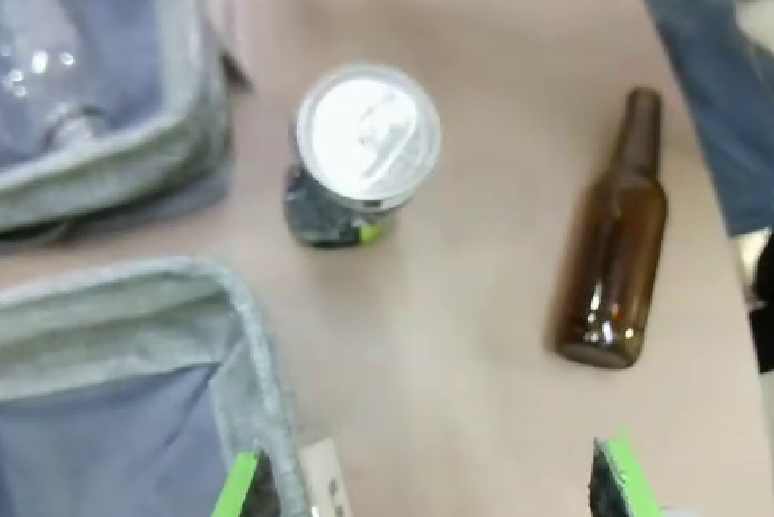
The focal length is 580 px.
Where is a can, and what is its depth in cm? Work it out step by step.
Position in the image: (367, 124)
Edge pixels: (295, 148), (432, 168)
Size in the image = sqrt((432 - 295)^2 + (168 - 148)^2) = 138 px
Real size ≈ 5.3 cm
Depth = focal length * real size / size in the image = 580 * 5.3 / 138 = 22.3 cm
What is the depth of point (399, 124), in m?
0.218
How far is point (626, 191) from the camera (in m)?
0.333
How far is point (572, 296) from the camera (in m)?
0.334
